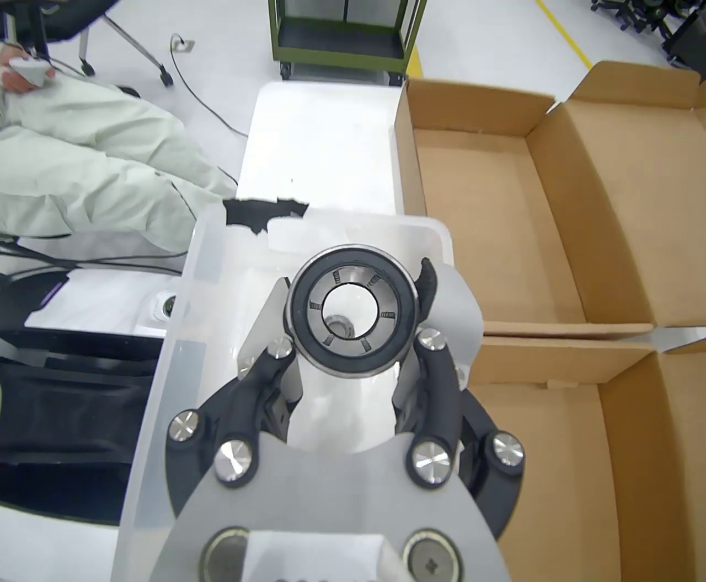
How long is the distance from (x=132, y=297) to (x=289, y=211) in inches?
19.20

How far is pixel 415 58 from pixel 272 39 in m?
0.843

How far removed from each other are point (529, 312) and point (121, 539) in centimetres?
37.5

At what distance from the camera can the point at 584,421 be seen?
9.52 inches

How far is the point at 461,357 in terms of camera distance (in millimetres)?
91

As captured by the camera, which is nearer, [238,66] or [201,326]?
[201,326]

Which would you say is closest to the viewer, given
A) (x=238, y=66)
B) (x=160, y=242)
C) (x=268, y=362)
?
(x=268, y=362)

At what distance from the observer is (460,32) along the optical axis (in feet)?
5.408

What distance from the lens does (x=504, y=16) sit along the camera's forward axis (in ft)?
5.998

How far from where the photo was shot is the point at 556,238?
31.6 centimetres

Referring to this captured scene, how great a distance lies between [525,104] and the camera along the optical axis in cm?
33.3

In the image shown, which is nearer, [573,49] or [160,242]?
[160,242]

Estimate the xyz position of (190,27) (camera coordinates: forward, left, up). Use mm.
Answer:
(1493, 925, 1556)

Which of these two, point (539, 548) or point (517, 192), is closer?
point (539, 548)

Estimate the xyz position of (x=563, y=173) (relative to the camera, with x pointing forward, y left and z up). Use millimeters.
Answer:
(315, -281, 138)

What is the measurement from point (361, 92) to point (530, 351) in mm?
426

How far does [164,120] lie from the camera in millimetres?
535

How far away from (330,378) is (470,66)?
6.615ft

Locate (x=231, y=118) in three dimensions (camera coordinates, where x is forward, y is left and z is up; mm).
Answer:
(1224, 523, 771)

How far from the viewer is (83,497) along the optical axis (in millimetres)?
393

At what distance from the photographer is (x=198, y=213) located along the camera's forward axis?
56.6 cm

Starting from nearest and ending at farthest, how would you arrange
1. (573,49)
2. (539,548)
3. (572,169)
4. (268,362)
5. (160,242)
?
(268,362) → (539,548) → (572,169) → (160,242) → (573,49)

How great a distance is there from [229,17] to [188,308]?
7.447ft
